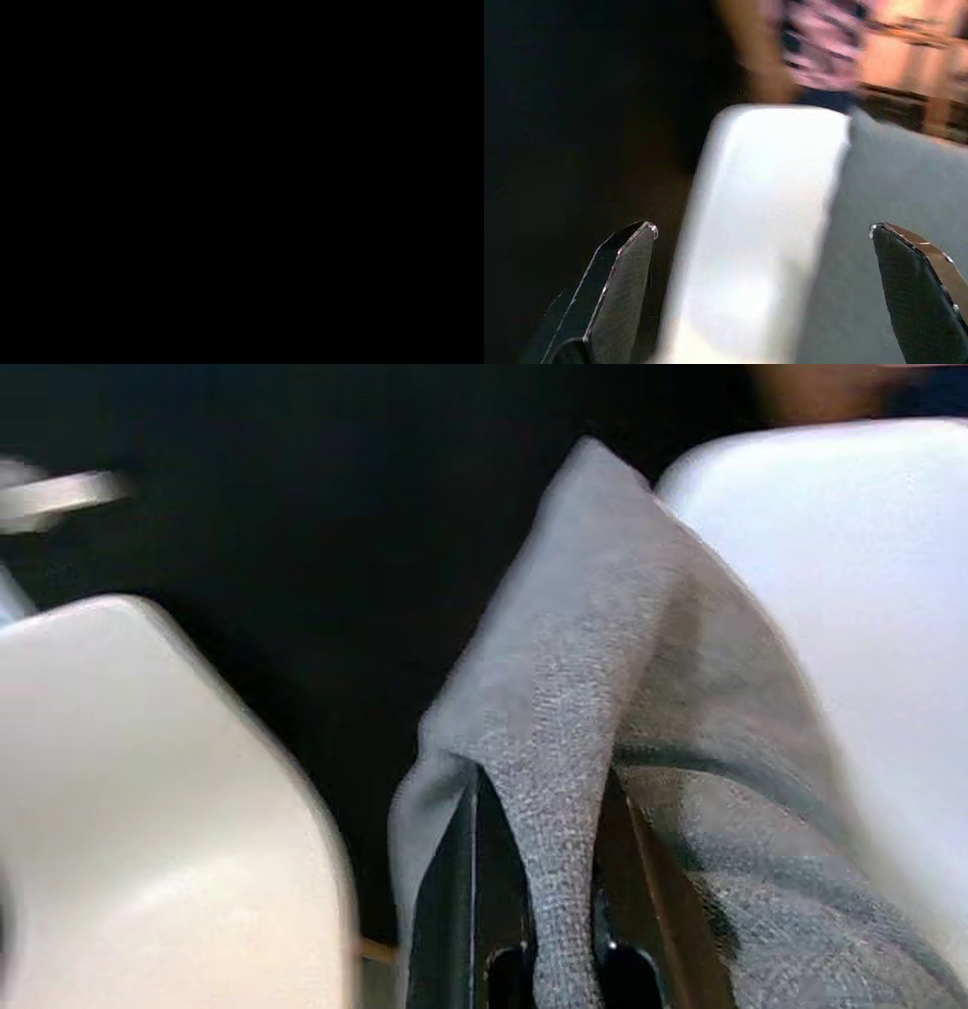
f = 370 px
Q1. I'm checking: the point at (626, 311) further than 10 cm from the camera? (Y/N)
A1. N

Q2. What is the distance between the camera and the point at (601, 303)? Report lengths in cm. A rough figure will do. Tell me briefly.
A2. Roughly 7 cm.

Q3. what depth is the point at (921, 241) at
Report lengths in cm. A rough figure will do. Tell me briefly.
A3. 9 cm from the camera.

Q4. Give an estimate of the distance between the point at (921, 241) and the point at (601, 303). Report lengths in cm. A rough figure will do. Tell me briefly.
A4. Estimated: 8 cm.

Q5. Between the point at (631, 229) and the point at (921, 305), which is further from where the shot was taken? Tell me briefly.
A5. That's the point at (631, 229).

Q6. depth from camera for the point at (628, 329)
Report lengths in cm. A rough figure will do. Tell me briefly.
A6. Estimated at 9 cm.

